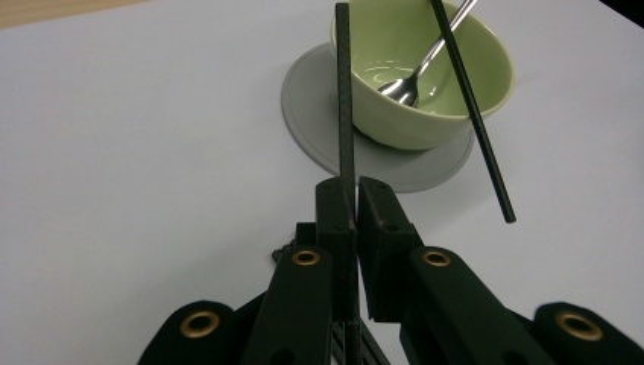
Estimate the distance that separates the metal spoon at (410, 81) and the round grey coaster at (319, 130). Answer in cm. 7.5 centimetres
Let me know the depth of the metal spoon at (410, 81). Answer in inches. 9.4 inches
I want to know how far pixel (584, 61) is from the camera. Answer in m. 0.360 metres
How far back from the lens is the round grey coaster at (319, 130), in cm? 24.5 centimetres
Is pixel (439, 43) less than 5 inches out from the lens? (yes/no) no
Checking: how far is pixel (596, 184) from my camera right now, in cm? 27.4 centimetres
